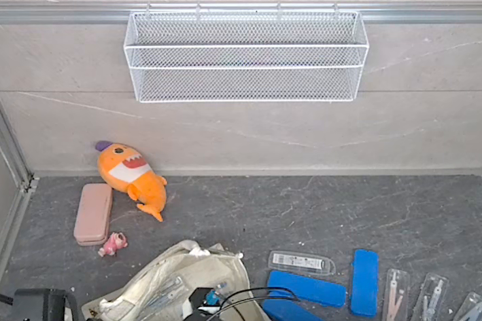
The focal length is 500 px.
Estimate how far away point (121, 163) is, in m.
1.13
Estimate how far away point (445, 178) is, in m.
1.23
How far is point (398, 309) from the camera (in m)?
0.98
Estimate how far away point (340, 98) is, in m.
0.96
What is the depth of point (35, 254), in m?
1.08
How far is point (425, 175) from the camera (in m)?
1.24
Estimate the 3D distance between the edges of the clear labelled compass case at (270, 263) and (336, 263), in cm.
13.9
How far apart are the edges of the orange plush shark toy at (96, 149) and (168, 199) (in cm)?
21.3
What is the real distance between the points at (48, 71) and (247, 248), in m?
0.56
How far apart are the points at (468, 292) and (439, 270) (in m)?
0.07
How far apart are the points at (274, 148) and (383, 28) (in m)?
0.37
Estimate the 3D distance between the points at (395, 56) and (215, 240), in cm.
54.3
